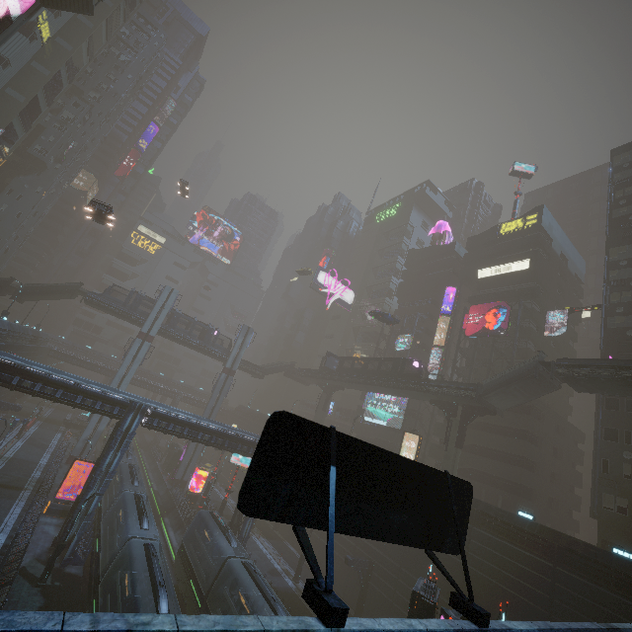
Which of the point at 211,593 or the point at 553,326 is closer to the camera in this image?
the point at 211,593

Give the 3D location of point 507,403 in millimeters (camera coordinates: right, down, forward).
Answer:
(20125, 9204, 33281)

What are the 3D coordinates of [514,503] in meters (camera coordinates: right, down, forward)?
(21.49, 20.21, 34.12)

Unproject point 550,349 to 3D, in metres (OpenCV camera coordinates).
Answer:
(33.40, 4.71, 45.00)

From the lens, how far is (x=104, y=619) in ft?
11.8

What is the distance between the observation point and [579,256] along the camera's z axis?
179 feet

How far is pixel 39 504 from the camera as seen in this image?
93.7 feet

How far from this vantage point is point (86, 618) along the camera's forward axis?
3.51 meters

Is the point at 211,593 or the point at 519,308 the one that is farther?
the point at 519,308

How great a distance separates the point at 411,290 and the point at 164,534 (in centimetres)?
5411

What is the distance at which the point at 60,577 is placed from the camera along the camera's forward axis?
2173 cm

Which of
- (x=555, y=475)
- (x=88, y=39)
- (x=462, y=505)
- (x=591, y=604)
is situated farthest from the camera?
(x=88, y=39)

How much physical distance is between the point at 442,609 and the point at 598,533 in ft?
81.5

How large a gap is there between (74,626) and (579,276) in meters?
69.9

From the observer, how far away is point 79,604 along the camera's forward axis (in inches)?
803

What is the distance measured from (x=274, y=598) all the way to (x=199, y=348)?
39993 mm

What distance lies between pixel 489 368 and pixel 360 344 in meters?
35.7

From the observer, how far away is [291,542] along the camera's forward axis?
140 ft

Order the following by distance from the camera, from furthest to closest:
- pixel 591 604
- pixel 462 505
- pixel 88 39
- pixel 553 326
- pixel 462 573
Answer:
pixel 88 39 > pixel 553 326 > pixel 462 573 > pixel 591 604 > pixel 462 505

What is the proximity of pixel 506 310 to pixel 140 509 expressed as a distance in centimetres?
4649

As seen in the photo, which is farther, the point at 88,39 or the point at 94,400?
the point at 88,39

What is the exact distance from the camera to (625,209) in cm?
3828

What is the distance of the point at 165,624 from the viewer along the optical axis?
3.84m
